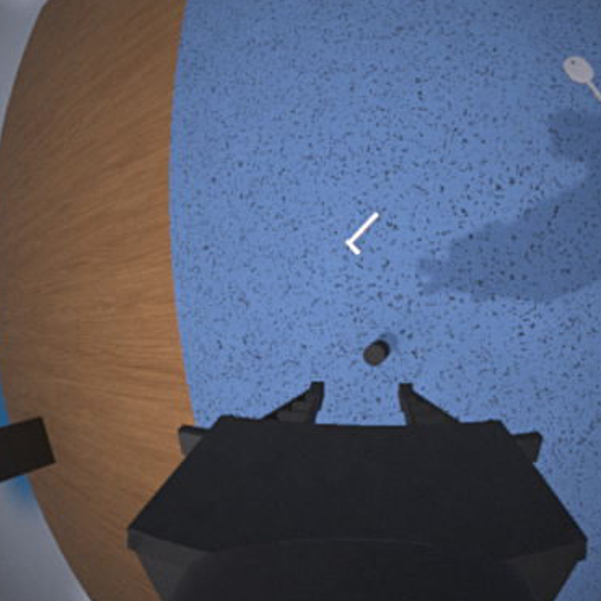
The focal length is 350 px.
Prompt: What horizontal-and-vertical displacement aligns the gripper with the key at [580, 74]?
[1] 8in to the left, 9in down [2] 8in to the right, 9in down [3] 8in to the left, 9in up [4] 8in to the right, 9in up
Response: [4] 8in to the right, 9in up

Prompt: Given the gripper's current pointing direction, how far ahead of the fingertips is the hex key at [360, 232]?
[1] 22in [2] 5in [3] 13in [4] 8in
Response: [2] 5in

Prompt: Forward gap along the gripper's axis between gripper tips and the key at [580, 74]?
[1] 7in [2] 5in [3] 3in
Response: [3] 3in

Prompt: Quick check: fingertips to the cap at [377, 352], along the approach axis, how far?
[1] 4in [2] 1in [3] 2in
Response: [1] 4in

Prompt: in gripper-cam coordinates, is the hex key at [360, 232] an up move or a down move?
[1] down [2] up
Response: [2] up

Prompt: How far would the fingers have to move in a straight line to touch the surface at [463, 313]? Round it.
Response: 5in.

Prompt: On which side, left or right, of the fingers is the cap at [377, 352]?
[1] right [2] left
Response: [1] right

